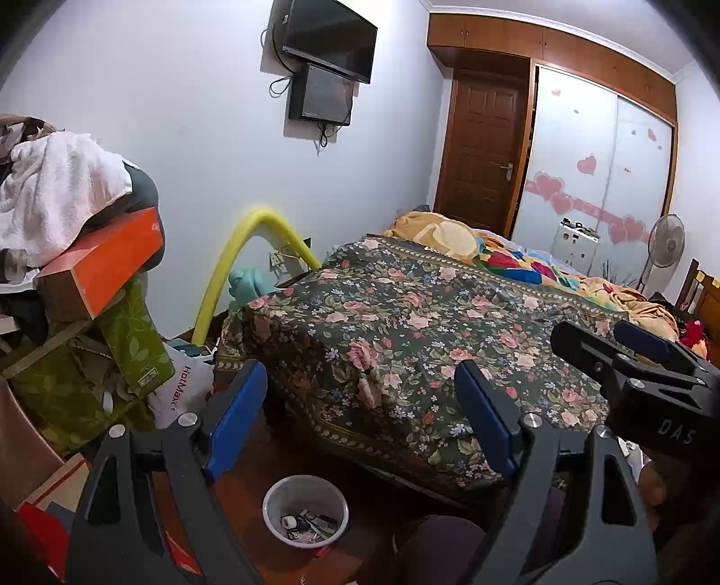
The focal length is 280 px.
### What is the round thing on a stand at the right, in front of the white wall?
It is an electric fan.

### If I drew a straight line from the floral bedspread located at <405, 324> to pixel <190, 403>, how long would it be? Tell me briefly.
It's about 76.4 cm.

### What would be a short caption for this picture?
A cluttered bedroom seen past black gripper arms

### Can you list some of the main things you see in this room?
Bed, wall-mounted screen, wardrobe, door, fan, bin, piled belongings

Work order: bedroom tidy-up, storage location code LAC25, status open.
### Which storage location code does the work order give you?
LAC25

### Please tell me the depth of pixel <252, 443> as seen from the camera. Tell me briefly.
Maybe 74.9 cm.

